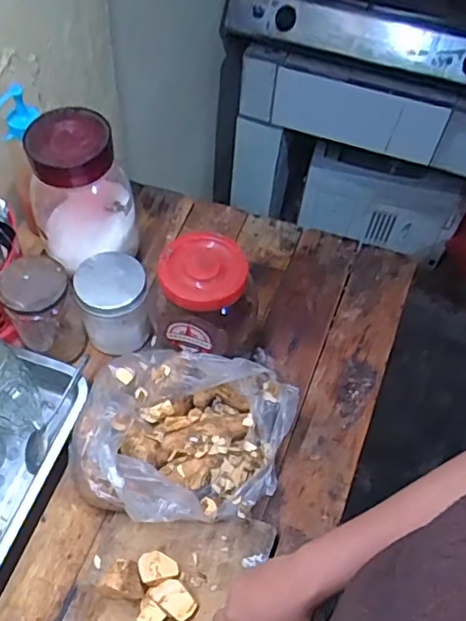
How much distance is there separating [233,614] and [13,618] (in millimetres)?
254

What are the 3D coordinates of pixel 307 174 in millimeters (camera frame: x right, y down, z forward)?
(205, -363, 1778)

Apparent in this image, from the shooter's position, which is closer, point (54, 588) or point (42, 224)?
point (54, 588)

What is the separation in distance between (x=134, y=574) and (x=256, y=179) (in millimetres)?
1423

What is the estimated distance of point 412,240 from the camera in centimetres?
184.2

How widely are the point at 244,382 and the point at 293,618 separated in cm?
29.2

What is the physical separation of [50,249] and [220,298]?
0.885 ft

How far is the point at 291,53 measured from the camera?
1487 millimetres

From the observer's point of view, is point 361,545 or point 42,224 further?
point 42,224

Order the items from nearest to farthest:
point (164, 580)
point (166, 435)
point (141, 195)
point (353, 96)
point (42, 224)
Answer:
point (164, 580)
point (166, 435)
point (42, 224)
point (141, 195)
point (353, 96)

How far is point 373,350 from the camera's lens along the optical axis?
2.587 feet

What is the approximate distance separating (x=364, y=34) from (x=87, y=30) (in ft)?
2.237

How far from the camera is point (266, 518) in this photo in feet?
2.098

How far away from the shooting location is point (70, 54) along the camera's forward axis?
96.7 cm

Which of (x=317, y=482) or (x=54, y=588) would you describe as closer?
(x=54, y=588)

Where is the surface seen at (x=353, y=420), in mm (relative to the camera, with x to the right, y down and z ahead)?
(152, 143, 727)

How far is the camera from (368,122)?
151.1cm

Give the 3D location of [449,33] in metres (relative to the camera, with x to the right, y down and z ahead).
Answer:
(0.429, -0.536, 1.350)

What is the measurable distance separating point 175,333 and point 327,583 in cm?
36.0

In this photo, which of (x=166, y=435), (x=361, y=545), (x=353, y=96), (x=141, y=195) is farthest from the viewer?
(x=353, y=96)

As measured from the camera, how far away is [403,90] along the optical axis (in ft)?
4.688

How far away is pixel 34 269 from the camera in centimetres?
68.0

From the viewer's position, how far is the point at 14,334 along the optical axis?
72.9 centimetres
